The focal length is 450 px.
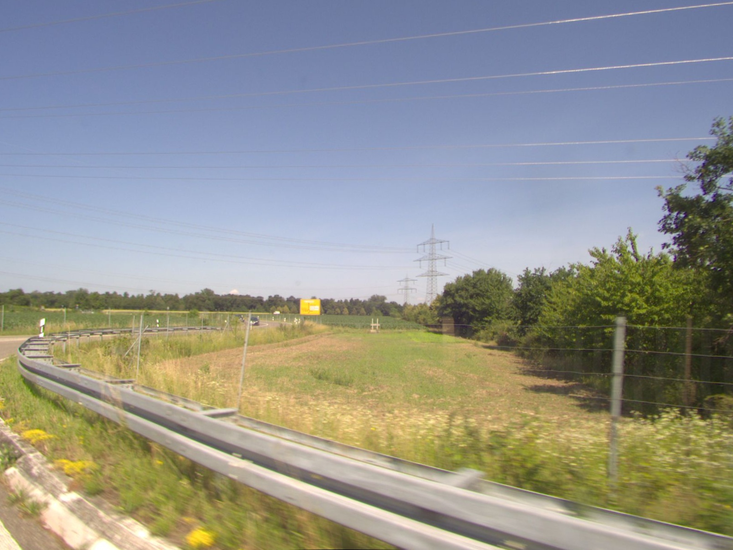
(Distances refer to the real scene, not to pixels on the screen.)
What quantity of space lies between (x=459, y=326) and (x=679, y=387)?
2196 inches

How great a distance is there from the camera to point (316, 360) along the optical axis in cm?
2424

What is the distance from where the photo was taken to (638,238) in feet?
59.0

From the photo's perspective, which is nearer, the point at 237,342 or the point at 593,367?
the point at 593,367

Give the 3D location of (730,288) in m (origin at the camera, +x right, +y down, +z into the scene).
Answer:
(8.40, 0.31, 10.88)

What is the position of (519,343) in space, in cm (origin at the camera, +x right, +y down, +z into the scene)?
(1314, 573, 3937)

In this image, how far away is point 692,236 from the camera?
40.6ft

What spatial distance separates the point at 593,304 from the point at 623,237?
9.93 feet

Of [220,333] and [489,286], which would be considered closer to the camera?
[220,333]

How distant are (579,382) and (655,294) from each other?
4.59 metres

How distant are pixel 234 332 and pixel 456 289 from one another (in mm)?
36736

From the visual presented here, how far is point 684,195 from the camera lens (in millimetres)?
12127

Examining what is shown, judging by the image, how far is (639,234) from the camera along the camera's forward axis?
701 inches

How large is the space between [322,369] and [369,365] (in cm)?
377

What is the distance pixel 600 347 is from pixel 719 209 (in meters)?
9.35

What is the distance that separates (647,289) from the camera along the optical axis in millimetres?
17611

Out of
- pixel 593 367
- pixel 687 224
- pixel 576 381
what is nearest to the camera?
pixel 687 224

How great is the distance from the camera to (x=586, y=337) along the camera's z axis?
65.2 feet

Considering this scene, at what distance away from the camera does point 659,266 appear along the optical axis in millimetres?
17362

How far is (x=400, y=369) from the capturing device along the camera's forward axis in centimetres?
2178

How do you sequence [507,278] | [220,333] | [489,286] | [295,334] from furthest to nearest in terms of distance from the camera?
1. [507,278]
2. [489,286]
3. [295,334]
4. [220,333]

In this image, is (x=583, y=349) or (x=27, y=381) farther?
(x=583, y=349)

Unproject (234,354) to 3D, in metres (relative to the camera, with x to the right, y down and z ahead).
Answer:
(-8.12, 4.70, 27.09)
